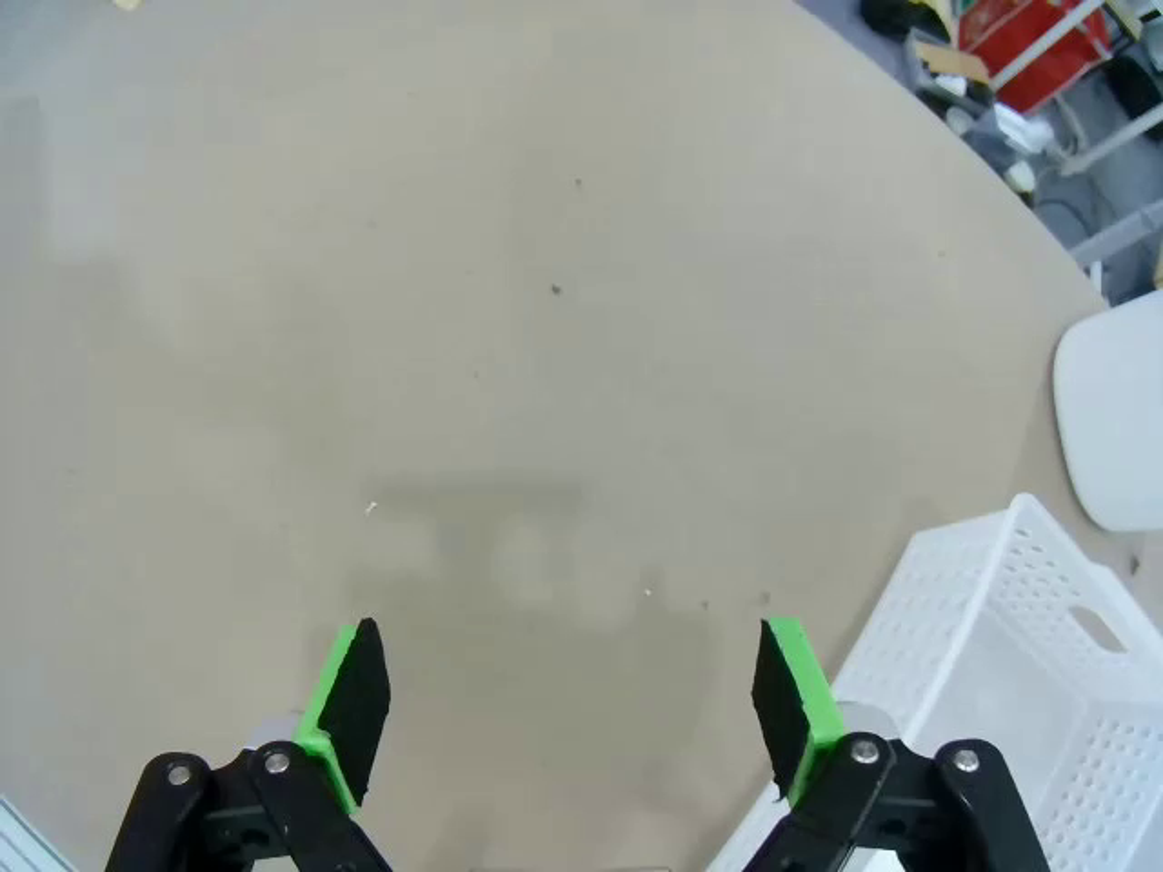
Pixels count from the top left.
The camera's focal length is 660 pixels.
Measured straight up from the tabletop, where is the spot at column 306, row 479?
It's 0.0 centimetres up.

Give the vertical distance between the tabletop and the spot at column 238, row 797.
Its height is 15.5 centimetres.

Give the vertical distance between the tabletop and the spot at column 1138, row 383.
Its height is 6.7 centimetres.

